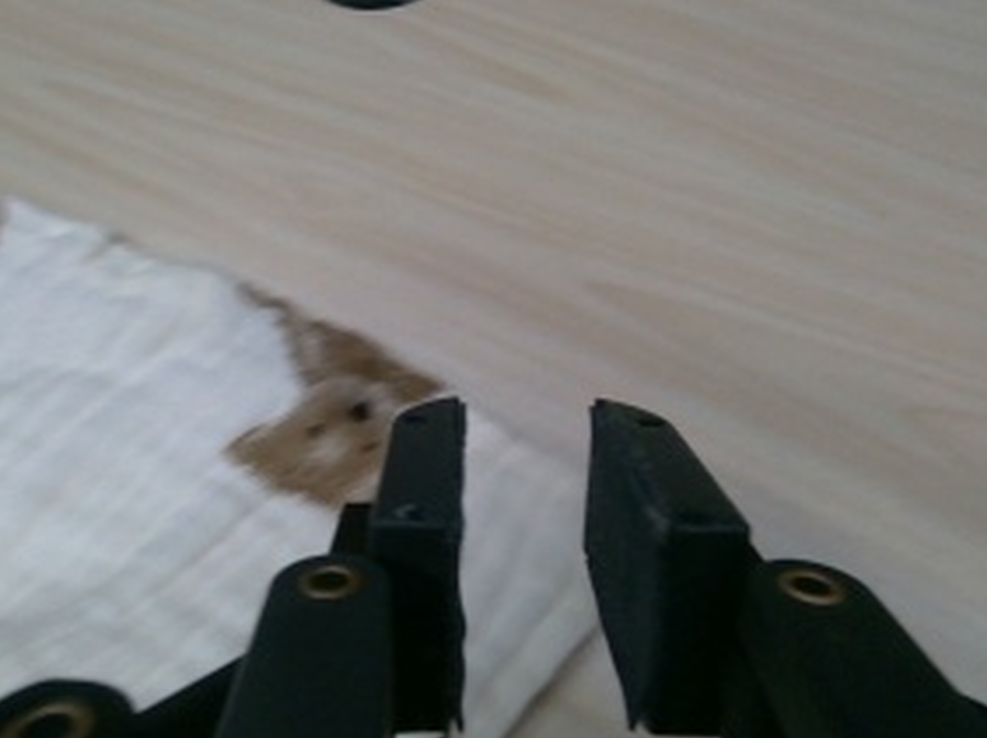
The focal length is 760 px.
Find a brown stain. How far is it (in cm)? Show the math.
Pixel: (313, 452)
Edge pixels: (279, 488), (350, 332)
Span in pixels = √((350 - 279)² + (488 - 332)²) = 171 px
True span ≈ 4.1 cm
Depth = focal length × true span / span in pixels = 760 × 4.1 / 171 = 18.2 cm
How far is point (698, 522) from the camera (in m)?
0.071
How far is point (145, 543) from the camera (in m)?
0.160
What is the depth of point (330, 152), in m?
0.210
